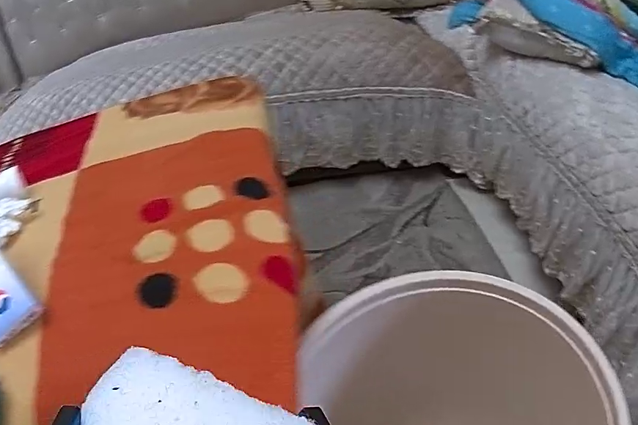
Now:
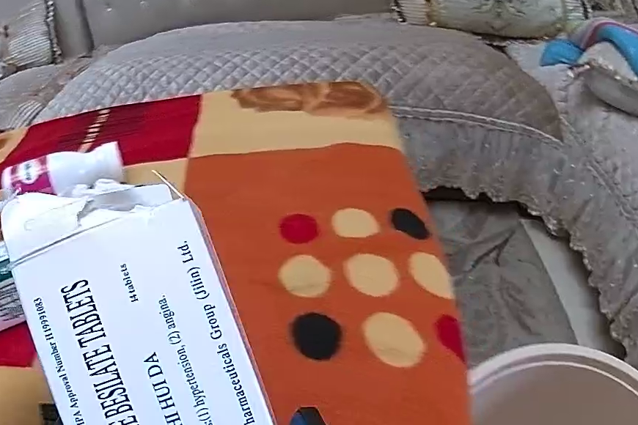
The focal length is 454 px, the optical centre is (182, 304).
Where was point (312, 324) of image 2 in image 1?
[154, 282]
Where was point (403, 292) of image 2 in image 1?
[236, 244]
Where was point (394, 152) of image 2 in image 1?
[253, 131]
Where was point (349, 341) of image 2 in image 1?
[183, 290]
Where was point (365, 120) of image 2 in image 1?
[232, 109]
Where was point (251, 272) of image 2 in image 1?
[112, 251]
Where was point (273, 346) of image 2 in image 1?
[120, 304]
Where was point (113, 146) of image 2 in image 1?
[14, 170]
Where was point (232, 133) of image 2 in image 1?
[117, 141]
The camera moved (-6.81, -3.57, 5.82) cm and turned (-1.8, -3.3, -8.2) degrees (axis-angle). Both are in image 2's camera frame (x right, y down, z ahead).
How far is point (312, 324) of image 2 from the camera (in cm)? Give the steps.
Same point in image 1: (154, 282)
Lens distortion: small
Corrected for the turn = (154, 282) rotated by (1.8, 3.3, 8.2) degrees = (185, 266)
Shift in x = 185 - 312 = -127 px
Pixels from centre = 185 - 182 = 3 px
Depth = (focal length · move right - pixels from centre · move ahead) / shift = (454 · (-6.81) - 3 · 5.82) / (-127) = (-3091.74 - 17.46) / (-127) = -3109.2 / (-127) = 24.5 cm
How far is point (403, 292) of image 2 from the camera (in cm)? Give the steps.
Same point in image 1: (236, 244)
Lens distortion: too large to triangulate
Depth by eye ≈ 23.9 cm
